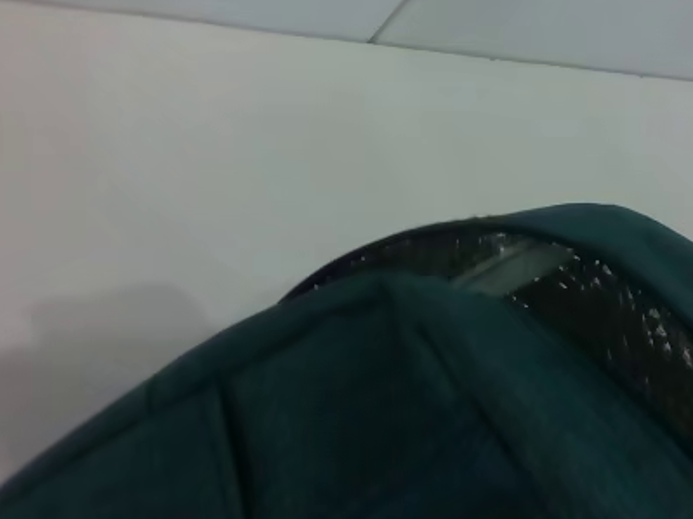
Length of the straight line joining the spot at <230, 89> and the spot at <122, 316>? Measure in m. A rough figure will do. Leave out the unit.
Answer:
0.13
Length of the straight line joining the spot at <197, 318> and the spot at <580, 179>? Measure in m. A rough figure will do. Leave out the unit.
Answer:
0.26
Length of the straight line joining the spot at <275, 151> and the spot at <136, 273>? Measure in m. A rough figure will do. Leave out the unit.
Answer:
0.10
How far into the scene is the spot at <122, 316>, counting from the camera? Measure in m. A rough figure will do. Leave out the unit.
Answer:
0.38
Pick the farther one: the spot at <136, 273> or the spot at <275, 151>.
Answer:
spot at <275, 151>
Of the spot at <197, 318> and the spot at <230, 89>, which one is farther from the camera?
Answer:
spot at <230, 89>
